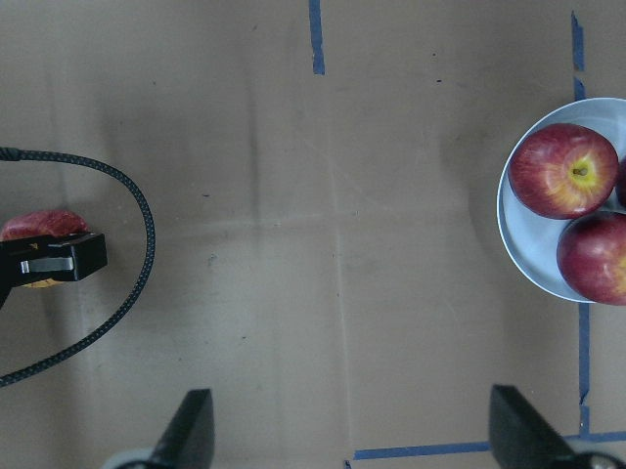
Operator: After a top-bottom mirror of this image, would the apple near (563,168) sit in the left or right half?
Robot: Right.
Operator: Of the gripper's right or left sides in the wrist camera view, which one has the apple?
Robot: Right.
Operator: If this photo were flipped top-to-bottom, on which side of centre would the plate near (529,234) be: left or right?
Robot: Right.
Operator: Hit the plate near (529,234) from its right side, as seen in the image: would it move toward the picture's middle?
Robot: Yes.
